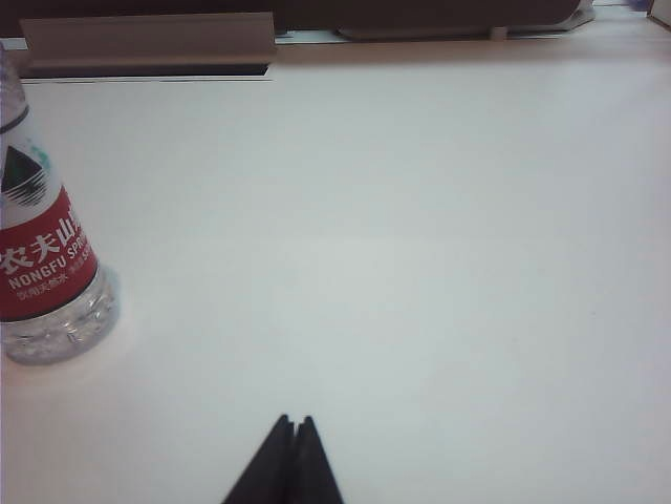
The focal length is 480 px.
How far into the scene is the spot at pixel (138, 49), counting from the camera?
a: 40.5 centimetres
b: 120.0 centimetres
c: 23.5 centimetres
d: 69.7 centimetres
d
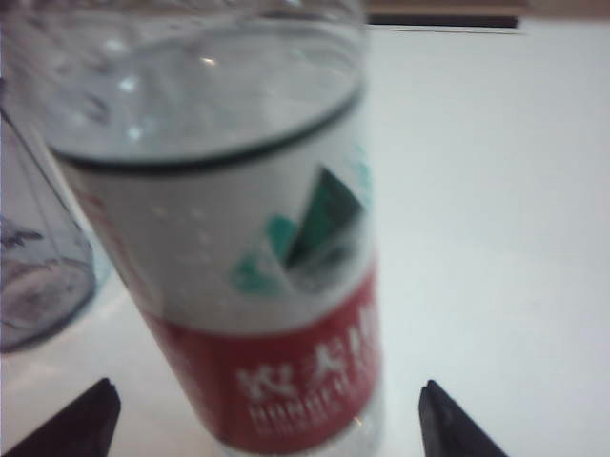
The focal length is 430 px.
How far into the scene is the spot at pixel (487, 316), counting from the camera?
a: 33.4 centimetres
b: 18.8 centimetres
b
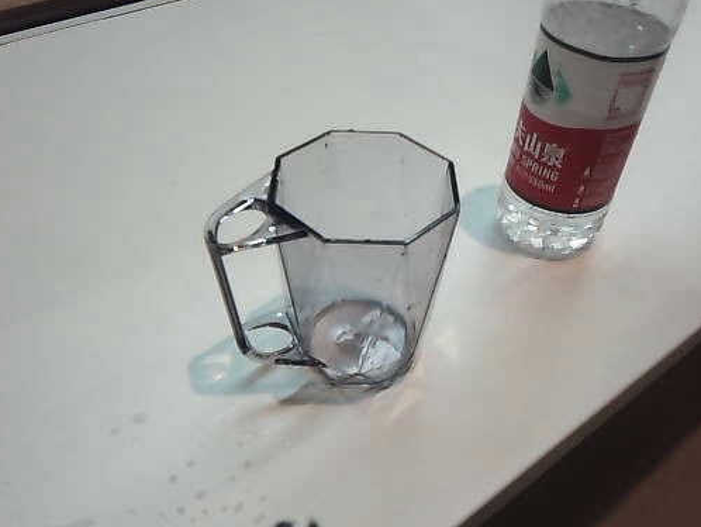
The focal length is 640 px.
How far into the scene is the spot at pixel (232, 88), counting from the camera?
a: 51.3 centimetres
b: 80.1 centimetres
a
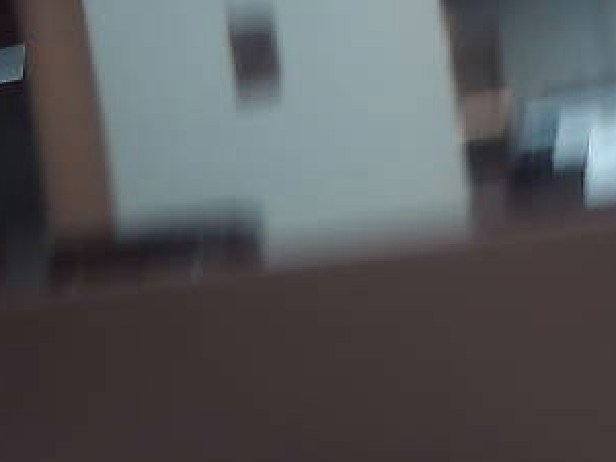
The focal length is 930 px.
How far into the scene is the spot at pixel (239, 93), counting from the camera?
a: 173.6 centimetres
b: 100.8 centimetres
a
